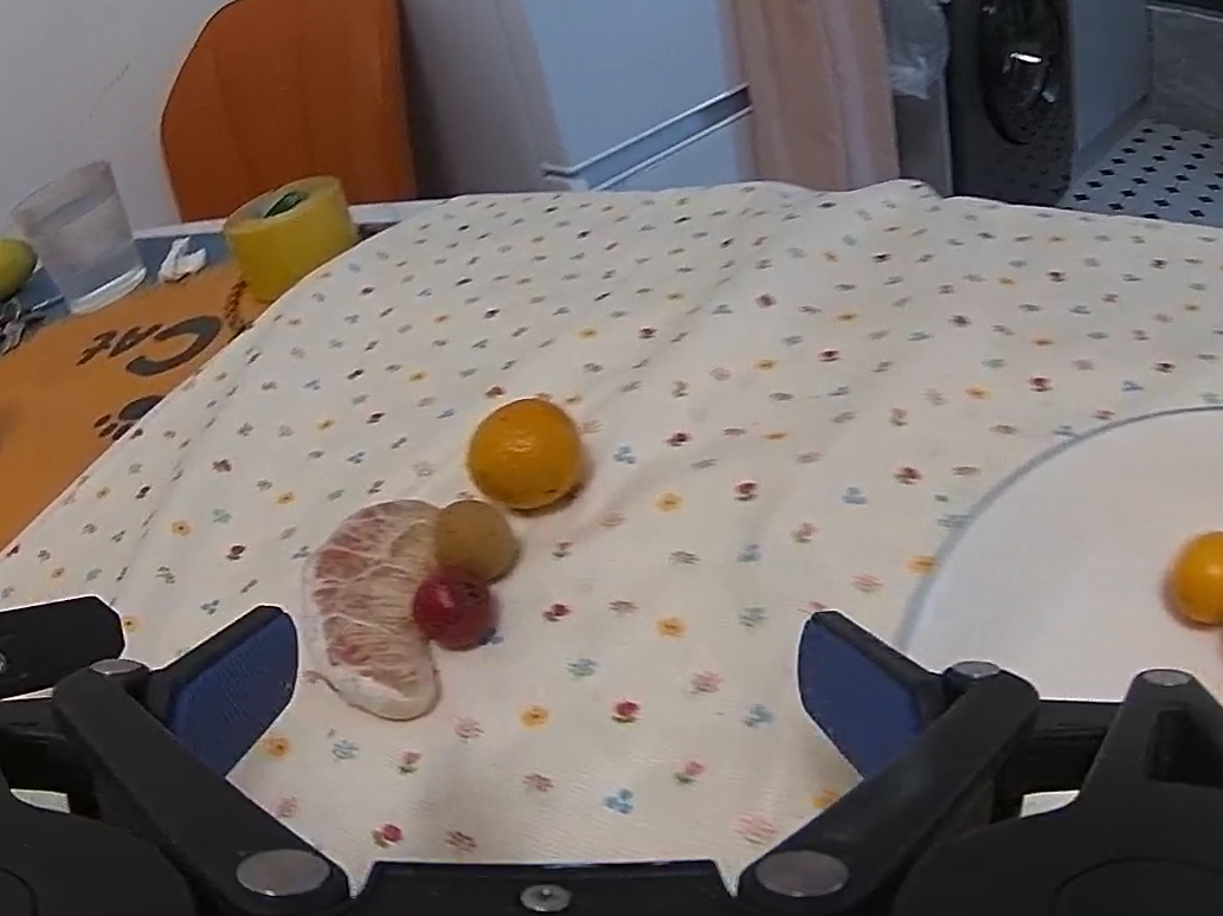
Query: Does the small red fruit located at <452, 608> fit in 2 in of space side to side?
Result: yes
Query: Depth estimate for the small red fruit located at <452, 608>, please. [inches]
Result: 10.0
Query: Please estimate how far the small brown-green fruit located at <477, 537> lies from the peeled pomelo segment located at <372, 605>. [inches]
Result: 1.5
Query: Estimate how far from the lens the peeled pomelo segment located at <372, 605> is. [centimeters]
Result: 26.5
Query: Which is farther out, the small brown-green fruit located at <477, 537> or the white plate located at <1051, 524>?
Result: small brown-green fruit
